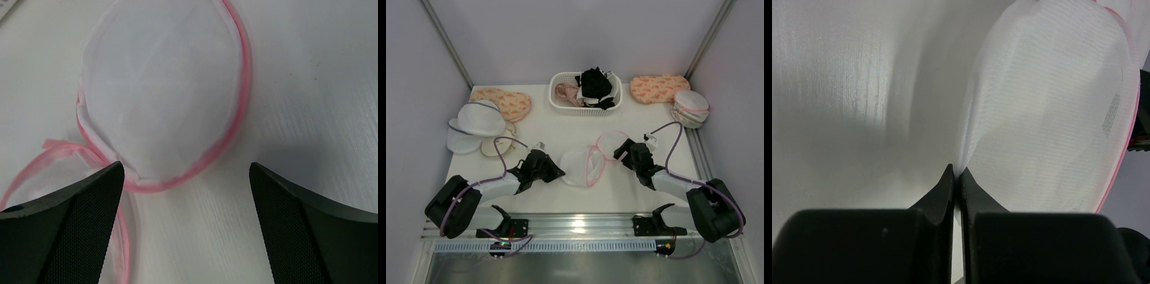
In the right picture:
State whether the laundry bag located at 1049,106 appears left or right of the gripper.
right
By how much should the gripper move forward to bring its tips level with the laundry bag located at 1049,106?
6.1 centimeters
